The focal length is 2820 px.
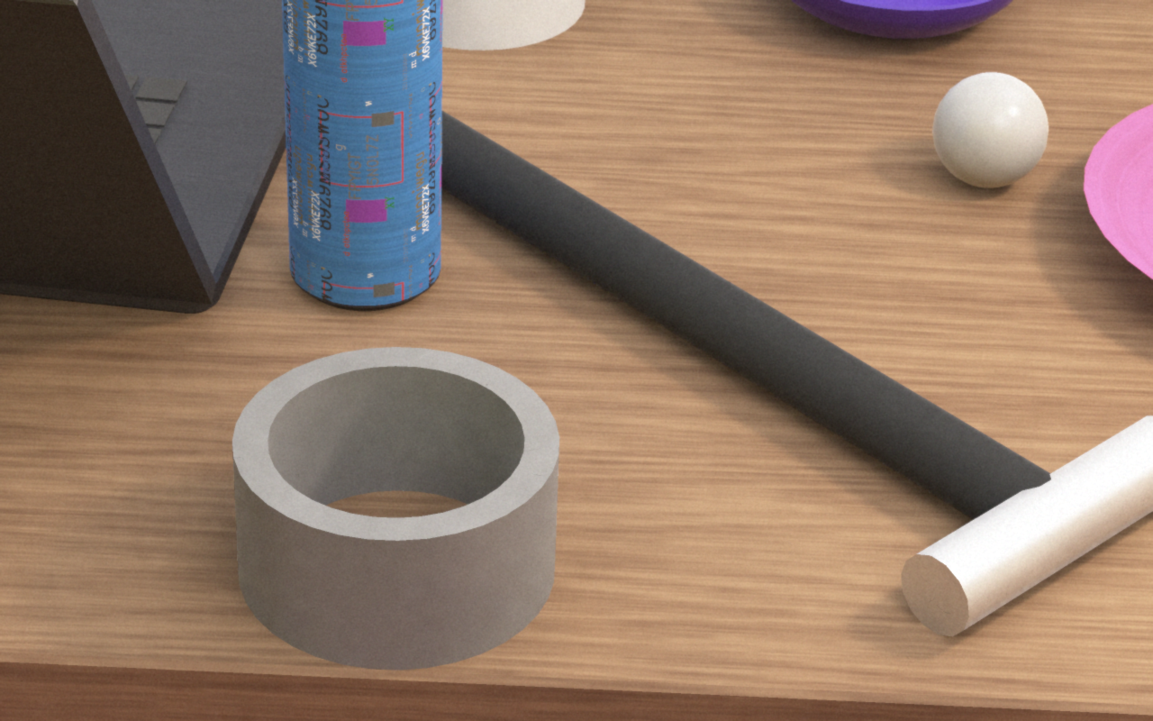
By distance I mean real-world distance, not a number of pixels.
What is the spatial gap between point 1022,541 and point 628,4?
40.2cm

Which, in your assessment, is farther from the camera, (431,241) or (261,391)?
(431,241)

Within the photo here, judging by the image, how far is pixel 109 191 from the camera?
2.902 feet

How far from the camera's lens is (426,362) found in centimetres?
86.9

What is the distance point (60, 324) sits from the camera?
965 millimetres

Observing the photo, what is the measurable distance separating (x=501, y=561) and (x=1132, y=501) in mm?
203

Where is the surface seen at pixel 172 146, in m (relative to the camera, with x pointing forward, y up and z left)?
(1.042, 0.079, 0.149)

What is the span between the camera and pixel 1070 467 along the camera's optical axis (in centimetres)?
87.4

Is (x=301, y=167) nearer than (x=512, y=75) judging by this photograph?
Yes

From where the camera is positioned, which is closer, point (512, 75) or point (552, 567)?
point (552, 567)

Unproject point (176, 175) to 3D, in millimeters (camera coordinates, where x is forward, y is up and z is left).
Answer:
(1025, 67, 145)

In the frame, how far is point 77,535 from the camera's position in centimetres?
87.0

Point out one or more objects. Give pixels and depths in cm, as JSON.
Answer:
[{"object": "ball", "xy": [990, 130], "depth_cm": 103.2}]

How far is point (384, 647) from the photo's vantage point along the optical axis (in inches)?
32.21

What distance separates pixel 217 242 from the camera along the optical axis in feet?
3.24

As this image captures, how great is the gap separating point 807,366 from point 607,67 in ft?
0.82

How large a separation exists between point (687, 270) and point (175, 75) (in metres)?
0.24

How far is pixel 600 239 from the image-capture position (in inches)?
38.50
